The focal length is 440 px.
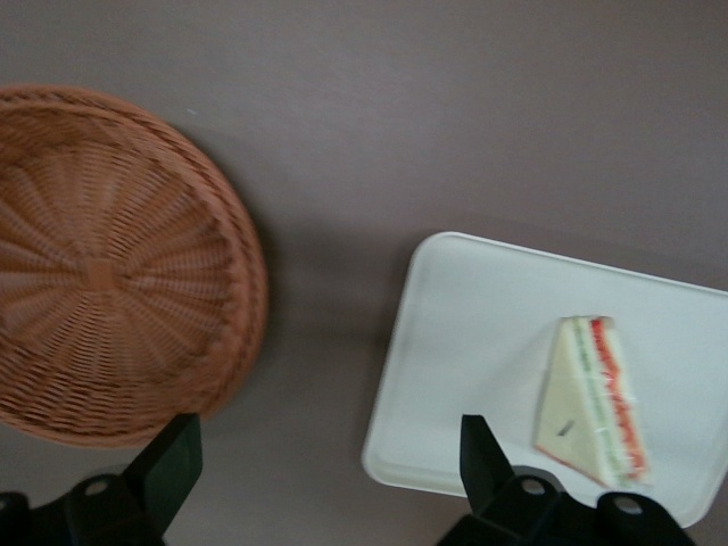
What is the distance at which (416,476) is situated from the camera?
45.4 cm

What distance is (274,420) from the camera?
0.437 m

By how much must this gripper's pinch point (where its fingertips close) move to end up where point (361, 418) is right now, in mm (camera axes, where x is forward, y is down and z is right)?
(276, 86, 6)

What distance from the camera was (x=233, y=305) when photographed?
0.380 m

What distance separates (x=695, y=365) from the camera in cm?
43.6

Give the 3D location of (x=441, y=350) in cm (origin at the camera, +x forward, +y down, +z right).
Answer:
(42.3, 6.9, 7.2)

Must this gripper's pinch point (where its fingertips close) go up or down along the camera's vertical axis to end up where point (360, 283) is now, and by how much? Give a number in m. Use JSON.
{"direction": "up", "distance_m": 0.048}

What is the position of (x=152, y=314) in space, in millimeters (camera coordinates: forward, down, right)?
(394, 32, -192)

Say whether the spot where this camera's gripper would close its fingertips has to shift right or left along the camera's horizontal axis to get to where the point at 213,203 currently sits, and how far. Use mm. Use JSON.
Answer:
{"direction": "left", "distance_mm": 102}

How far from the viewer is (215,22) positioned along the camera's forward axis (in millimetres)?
348

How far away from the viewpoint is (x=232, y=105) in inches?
14.29

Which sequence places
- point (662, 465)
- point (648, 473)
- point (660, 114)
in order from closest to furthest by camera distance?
point (648, 473)
point (660, 114)
point (662, 465)

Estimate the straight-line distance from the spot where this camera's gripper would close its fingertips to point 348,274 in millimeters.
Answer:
245

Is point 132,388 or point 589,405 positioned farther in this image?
point 132,388

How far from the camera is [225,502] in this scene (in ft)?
1.507

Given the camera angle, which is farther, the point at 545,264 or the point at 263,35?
the point at 545,264

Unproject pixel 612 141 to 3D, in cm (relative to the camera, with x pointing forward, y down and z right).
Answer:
(38.0, -11.9, 21.3)

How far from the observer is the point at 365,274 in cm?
40.3

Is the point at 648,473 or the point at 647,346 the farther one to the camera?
the point at 647,346

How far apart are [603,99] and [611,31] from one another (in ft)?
0.171

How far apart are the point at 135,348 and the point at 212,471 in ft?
0.496

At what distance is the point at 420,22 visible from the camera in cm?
35.3

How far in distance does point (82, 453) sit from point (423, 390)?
0.348m

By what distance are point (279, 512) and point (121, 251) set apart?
12.12 inches

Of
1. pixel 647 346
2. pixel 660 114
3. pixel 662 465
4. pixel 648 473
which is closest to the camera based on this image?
pixel 648 473

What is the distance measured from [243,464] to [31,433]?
186 millimetres

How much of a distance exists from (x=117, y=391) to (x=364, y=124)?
329 millimetres
